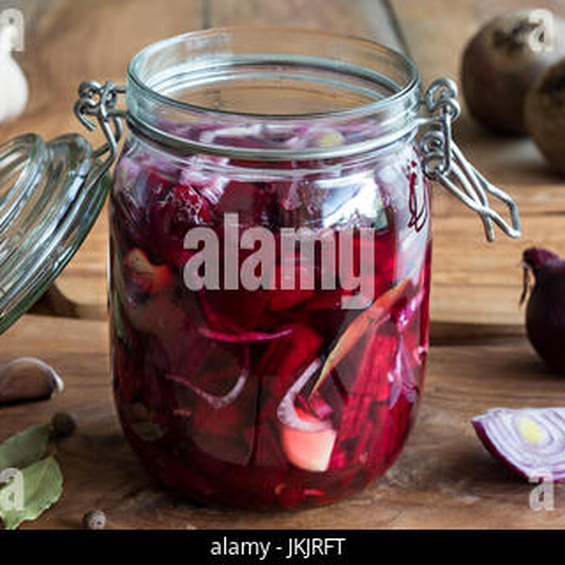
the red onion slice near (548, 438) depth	52.7 cm
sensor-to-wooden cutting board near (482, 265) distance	63.7 cm
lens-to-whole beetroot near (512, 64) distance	75.0 cm
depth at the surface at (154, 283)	47.1 cm
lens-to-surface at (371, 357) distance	47.7 cm
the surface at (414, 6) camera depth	91.5 cm
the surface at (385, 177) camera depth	47.2 cm
